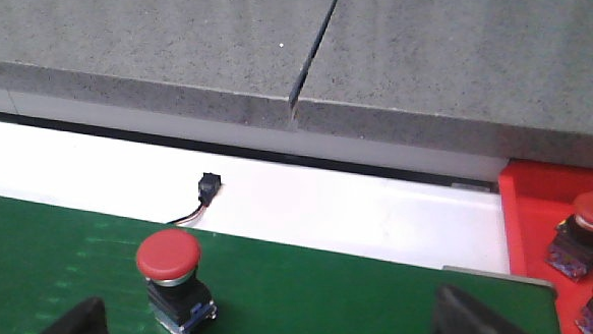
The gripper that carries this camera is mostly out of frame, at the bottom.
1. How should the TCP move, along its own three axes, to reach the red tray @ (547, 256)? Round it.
25 cm to the right; 14 cm down; 31 cm forward
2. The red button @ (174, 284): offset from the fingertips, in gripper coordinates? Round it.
6 cm to the left; 8 cm down; 16 cm forward
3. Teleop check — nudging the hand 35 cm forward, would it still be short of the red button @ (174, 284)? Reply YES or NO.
NO
